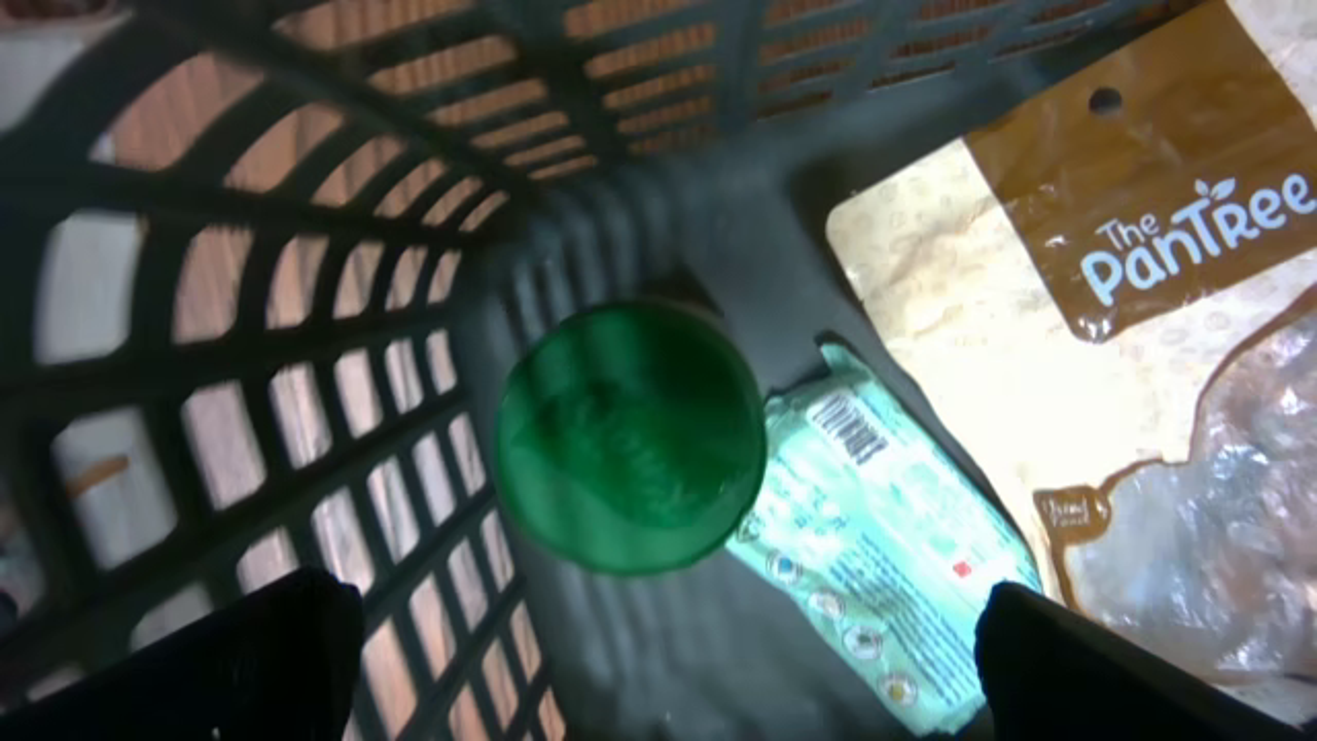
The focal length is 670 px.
Q: State whether the teal packet lies to the right or left of the green-lidded jar as seen in the image.
A: right B: left
A: A
Q: Is the green-lidded jar narrow enough to fit between gripper fingers that open to 1.5 inches?
A: No B: Yes
A: A
